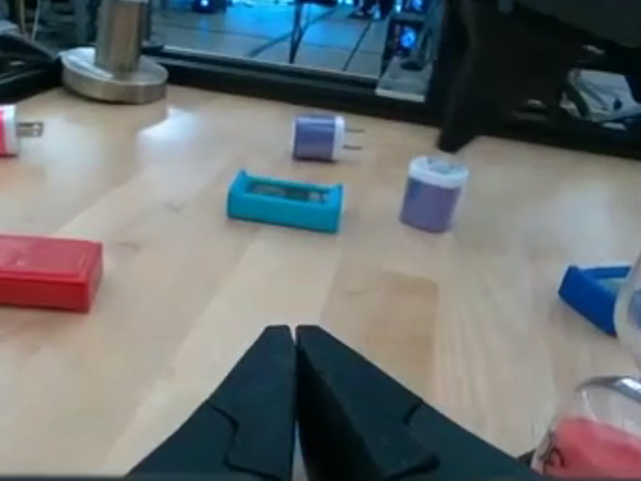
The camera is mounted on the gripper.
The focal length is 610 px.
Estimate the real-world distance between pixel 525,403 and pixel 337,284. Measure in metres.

0.093 m

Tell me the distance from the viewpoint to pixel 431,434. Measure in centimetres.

6.8 cm

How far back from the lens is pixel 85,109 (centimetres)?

46.7 cm

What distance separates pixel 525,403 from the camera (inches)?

9.1 in

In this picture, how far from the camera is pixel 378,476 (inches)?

2.5 in

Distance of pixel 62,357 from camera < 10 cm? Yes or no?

no

